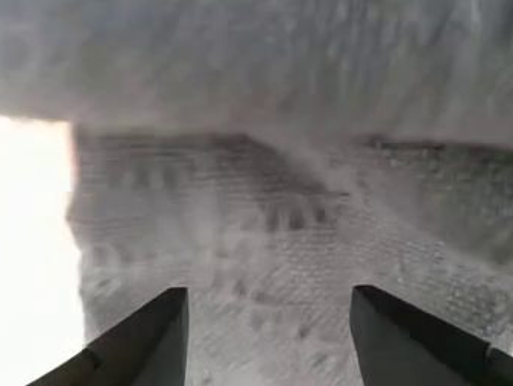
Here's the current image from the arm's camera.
> What two moves in the plane normal to the approach direction would put the TCP in line with the cloth at [354, 108]?
Adjust 0.9 inches to the right and 1.6 inches up.
> how much further does the gripper need to advance to be level with the cloth at [354, 108]
Looks like 1.4 inches.
